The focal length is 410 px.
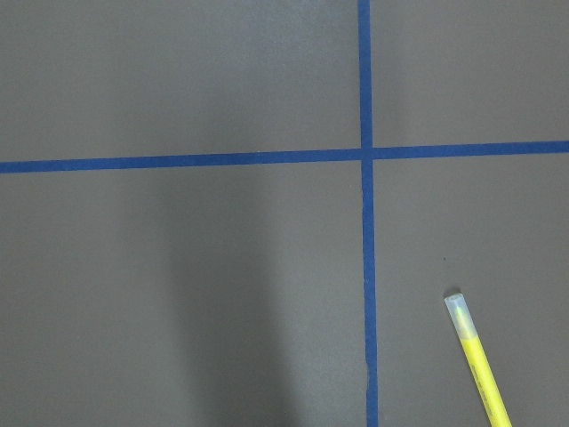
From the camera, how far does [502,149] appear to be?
13.68 inches

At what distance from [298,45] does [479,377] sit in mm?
324

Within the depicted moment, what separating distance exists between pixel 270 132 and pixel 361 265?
140 mm

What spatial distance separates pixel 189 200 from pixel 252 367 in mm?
160

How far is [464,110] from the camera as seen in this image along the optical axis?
34.8 cm

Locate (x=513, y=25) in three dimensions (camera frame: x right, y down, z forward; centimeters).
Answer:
(19.2, -15.6, 34.2)

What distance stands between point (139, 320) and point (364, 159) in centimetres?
24.9

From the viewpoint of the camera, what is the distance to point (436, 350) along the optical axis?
14.13 inches

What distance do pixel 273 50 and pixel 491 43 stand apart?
184 millimetres

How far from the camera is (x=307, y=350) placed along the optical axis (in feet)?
1.199

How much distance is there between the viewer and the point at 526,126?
346 mm

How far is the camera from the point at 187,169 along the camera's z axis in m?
0.364

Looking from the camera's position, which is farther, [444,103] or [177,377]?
[177,377]

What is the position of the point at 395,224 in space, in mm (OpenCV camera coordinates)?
(96, 11, 356)

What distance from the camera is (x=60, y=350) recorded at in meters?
0.379

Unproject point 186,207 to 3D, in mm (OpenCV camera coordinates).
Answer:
(-88, -4, 366)

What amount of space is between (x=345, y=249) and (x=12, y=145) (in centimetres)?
31.5

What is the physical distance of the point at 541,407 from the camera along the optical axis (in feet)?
1.168

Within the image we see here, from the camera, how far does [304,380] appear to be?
36.7 cm
